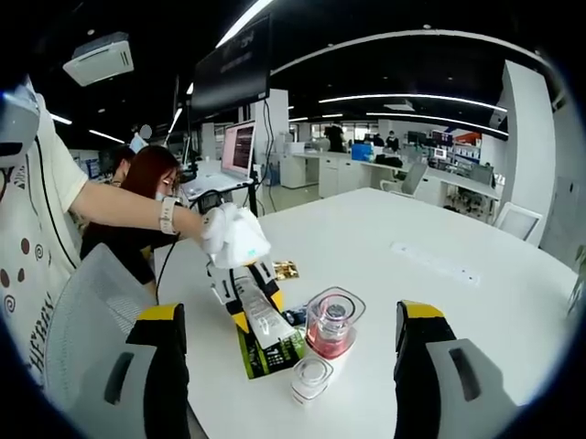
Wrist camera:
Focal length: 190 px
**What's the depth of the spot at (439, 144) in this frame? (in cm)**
Around 344.6 cm.

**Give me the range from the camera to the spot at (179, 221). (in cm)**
The spot at (179, 221) sits about 24.9 cm away.

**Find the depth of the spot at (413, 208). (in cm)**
Close to 78.8 cm.

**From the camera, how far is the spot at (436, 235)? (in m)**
The depth is 0.543 m.

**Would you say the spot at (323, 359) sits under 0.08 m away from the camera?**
no

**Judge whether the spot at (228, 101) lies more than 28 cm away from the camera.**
yes

